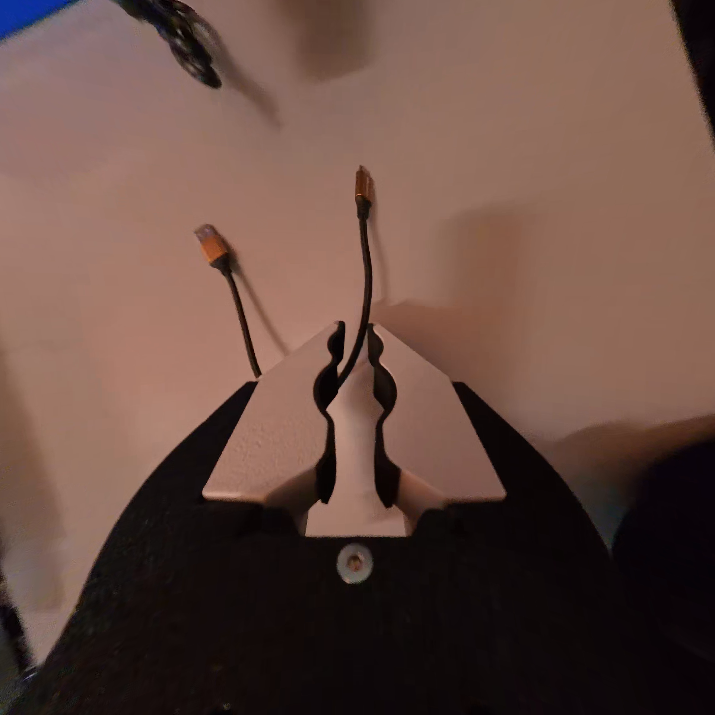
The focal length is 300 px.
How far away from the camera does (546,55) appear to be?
18.0 centimetres

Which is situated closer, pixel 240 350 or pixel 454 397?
pixel 454 397

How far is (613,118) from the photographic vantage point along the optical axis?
17.8 centimetres

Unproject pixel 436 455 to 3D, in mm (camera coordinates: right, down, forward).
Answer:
(19, 24, 73)

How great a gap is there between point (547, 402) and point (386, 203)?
0.167 metres

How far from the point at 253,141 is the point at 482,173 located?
15.4cm

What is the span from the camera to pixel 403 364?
105 millimetres

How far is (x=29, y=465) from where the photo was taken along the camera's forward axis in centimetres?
24.2

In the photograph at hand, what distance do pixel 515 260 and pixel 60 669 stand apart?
0.757ft

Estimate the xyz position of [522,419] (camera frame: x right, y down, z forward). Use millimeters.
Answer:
(108, 40, 197)

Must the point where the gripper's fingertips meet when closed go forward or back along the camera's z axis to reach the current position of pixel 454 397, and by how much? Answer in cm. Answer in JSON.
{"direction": "back", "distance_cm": 6.2}

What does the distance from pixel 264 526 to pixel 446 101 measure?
9.66 inches

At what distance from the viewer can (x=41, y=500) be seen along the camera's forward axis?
0.243 meters

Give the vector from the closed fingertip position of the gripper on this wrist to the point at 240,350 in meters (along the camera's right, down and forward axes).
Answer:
(-0.084, 0.010, 0.064)

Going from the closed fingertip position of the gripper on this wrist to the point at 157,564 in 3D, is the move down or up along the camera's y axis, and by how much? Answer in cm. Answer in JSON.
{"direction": "down", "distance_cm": 5.1}

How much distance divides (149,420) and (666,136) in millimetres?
386

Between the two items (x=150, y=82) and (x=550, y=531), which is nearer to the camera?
(x=550, y=531)

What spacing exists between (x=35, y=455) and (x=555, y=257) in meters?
0.411

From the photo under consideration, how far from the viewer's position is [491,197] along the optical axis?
19.0 centimetres

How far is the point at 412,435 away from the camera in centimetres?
7.9

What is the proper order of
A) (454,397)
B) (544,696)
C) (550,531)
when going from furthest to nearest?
(454,397) > (550,531) > (544,696)

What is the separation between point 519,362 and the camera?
19.5 centimetres

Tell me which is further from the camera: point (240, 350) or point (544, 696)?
point (240, 350)

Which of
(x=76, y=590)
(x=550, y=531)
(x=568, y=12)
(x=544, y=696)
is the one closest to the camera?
(x=544, y=696)

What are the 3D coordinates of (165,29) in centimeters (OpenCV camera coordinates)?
(-10.2, -17.4, 15.9)

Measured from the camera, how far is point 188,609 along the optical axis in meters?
0.045

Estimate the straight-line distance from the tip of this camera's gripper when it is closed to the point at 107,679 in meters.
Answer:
0.131
